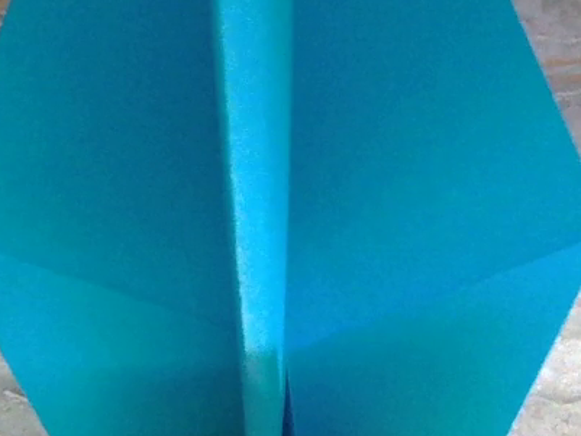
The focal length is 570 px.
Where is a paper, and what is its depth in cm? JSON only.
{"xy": [167, 161], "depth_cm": 6.8}
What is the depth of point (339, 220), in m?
0.069
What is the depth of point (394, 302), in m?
0.069
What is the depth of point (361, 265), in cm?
6.9
